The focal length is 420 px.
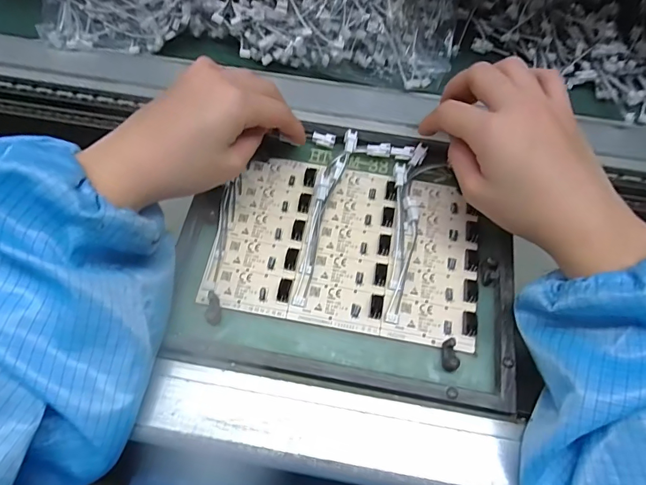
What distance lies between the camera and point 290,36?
0.364 meters

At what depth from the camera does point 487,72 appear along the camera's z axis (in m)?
0.271

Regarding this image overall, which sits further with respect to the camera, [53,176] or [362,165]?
[362,165]

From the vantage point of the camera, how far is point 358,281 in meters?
0.302

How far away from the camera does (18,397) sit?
0.724ft

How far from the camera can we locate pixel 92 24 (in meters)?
0.400

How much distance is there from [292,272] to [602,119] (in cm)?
29.8

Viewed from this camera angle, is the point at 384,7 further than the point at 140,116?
Yes

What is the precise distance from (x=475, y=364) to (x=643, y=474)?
0.323 feet

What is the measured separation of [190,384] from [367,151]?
0.704ft

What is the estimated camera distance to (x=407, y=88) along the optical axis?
374 millimetres

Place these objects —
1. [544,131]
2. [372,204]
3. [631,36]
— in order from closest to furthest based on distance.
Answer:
1. [544,131]
2. [372,204]
3. [631,36]

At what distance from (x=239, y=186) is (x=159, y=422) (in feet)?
0.569

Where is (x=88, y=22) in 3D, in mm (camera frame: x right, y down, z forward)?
(-224, -209, 399)

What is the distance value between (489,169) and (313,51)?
20.7 cm

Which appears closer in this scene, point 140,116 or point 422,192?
point 140,116

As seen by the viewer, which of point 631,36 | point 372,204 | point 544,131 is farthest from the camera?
point 631,36

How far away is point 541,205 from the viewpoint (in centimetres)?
24.0

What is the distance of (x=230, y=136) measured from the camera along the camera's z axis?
0.865 ft

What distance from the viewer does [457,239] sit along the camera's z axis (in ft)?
1.043

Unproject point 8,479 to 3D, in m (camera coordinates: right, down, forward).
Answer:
(-0.159, 0.119, 0.211)

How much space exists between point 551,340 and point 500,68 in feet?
0.566

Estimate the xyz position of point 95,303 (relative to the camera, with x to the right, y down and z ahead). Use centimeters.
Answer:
(-12.2, 3.3, 22.3)
